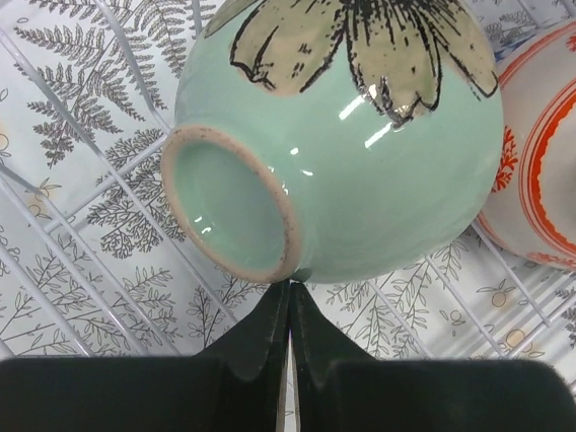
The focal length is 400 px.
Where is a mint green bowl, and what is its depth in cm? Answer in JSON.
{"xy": [332, 152], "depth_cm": 9.9}
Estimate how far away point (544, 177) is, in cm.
15.0
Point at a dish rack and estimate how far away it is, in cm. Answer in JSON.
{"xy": [543, 304], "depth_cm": 22.2}
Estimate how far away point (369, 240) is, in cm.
11.5
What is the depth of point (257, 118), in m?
0.099
